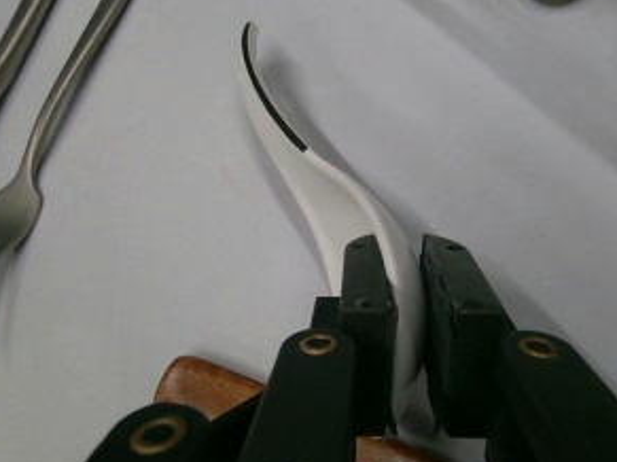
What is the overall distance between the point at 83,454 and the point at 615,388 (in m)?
0.133

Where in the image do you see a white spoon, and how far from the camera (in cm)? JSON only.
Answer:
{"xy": [310, 183], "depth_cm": 12.4}

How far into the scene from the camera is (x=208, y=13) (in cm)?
19.1

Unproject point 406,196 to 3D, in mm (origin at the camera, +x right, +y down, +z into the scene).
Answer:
(28, -10, 131)

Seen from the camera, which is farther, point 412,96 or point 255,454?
point 412,96

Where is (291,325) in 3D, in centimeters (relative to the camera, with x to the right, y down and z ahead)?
(-0.4, 2.5, 12.4)

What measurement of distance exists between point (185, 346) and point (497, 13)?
0.145 meters

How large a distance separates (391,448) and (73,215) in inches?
5.14

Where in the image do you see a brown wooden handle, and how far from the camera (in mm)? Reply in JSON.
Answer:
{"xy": [215, 391], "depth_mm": 114}

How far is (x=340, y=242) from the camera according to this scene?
111 millimetres

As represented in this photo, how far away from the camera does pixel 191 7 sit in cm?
19.6

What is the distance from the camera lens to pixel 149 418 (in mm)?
58

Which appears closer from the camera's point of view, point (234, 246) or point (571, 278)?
point (571, 278)

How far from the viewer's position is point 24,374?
0.466ft

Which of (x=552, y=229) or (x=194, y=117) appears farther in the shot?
(x=194, y=117)

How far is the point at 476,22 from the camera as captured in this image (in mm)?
152

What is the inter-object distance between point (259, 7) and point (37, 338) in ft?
0.461

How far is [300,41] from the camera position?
0.170 m

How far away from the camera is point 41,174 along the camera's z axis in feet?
0.582
